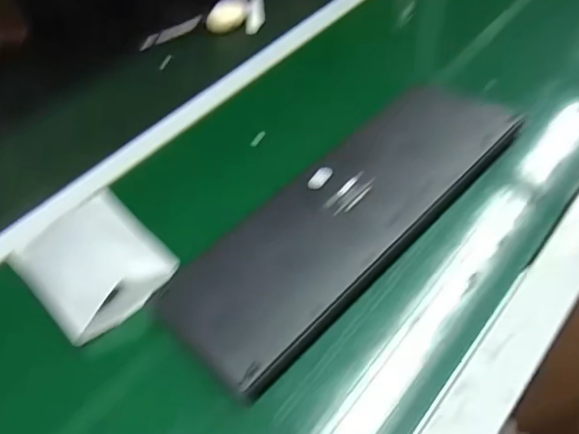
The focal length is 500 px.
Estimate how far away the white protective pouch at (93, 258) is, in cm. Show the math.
Opposite edges: (44, 307), (146, 227)
Actual size ≈ 12.9 cm
Size in the image = √((146 − 44)² + (307 − 227)²) = 130 px
Depth = focal length × actual size / size in the image = 500 × 12.9 / 130 = 49.6 cm
